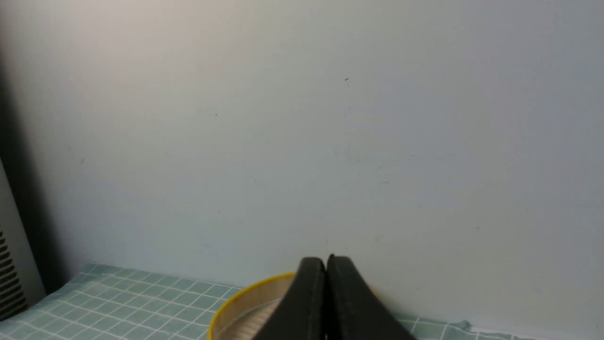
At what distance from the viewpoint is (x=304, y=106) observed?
667 millimetres

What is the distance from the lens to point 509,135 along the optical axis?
1.828 feet

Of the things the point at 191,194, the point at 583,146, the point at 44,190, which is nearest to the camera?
the point at 583,146

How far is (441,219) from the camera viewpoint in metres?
0.637

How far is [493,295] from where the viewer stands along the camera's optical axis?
2.102 feet

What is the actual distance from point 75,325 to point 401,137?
67.6 cm

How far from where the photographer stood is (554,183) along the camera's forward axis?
553 mm

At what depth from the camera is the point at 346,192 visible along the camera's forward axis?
0.689m

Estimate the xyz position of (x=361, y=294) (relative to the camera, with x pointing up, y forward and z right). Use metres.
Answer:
(-0.025, 0.093, 0.011)

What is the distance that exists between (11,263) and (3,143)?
380 mm

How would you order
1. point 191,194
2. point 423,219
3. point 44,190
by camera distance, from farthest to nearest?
point 44,190 > point 191,194 > point 423,219

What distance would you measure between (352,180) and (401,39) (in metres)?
0.223

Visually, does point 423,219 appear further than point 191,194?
No

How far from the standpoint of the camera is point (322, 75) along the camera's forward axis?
638 mm

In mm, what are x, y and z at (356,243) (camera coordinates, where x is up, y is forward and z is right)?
(-110, 716, 75)

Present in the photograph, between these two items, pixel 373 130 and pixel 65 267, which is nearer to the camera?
pixel 373 130

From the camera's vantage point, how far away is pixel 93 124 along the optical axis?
886 millimetres

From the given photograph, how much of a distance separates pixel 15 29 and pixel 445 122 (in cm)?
86.3

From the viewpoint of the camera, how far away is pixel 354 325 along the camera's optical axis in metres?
0.080

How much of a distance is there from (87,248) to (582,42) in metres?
1.071

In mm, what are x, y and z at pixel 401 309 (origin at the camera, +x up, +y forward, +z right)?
(-222, 723, 152)

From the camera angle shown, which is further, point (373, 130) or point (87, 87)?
point (87, 87)

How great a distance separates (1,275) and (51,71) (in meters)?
0.410
